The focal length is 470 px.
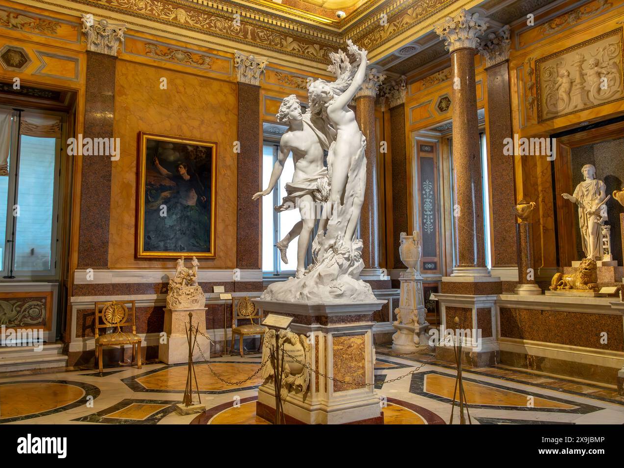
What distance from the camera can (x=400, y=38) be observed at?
367 inches

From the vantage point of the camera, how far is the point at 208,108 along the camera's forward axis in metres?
9.08

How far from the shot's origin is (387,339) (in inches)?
388

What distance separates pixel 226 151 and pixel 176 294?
3.06 metres

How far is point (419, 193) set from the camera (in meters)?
10.7

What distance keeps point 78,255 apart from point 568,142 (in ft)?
27.9

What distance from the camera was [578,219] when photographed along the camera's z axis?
7950 millimetres

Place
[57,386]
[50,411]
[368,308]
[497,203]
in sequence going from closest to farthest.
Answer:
1. [368,308]
2. [50,411]
3. [57,386]
4. [497,203]

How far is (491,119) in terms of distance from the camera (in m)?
8.90

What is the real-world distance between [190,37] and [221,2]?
1.00 meters

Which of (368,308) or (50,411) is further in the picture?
(50,411)

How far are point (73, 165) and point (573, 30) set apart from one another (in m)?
8.82

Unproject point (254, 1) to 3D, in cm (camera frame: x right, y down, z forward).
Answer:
(-116, -468, 943)

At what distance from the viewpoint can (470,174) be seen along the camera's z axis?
7.72 m

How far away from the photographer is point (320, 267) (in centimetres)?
410

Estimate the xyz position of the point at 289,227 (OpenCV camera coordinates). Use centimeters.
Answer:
(-56, -15, 1158)

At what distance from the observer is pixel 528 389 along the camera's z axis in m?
5.67

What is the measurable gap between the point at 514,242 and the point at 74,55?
8238 millimetres

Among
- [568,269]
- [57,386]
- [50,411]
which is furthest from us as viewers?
[568,269]

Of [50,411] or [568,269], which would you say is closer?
[50,411]

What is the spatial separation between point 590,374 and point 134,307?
6813mm

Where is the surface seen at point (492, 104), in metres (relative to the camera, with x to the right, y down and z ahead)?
(3.41, -2.46, 8.90)

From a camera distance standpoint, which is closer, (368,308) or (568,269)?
(368,308)
